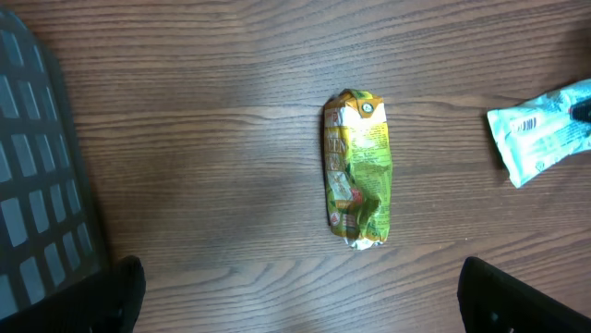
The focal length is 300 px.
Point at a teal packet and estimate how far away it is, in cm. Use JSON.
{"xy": [538, 134], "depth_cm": 31.7}
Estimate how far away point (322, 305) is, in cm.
32.8
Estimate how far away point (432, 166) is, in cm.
32.3
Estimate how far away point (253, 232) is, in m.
0.307
